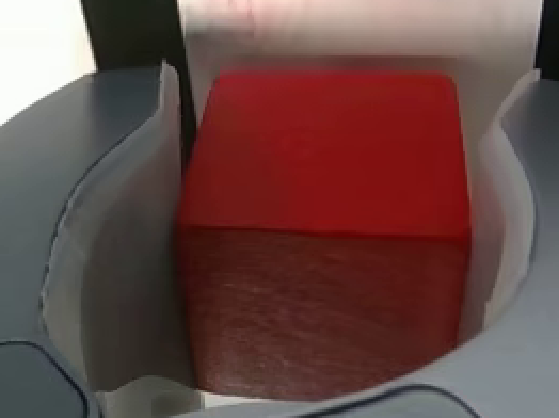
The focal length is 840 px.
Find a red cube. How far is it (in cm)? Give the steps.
Location: (325, 199)
Edges: (176, 235), (468, 235)
Size in the image = 468 - 176 = 292 px
Actual size: about 3.9 cm
Distance from the camera = focal length * actual size / size in the image = 840 * 3.9 / 292 = 11.2 cm
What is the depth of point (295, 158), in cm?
12.3
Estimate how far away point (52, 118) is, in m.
0.11
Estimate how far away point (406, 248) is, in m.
0.11
